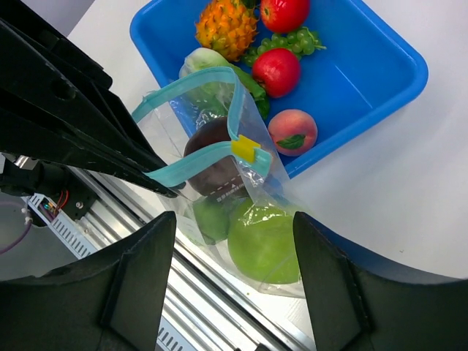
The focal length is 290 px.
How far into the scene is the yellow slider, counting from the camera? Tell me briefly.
Roughly 15 centimeters from the viewpoint.
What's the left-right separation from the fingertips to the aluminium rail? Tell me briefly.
Probably 4 centimeters to the left.
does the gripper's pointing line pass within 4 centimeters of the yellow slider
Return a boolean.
true
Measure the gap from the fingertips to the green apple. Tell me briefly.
5 centimeters in a straight line.
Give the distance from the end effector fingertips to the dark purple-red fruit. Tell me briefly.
Approximately 3 centimeters.
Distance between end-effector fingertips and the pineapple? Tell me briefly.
43 centimeters.
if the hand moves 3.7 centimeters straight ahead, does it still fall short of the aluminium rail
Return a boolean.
true
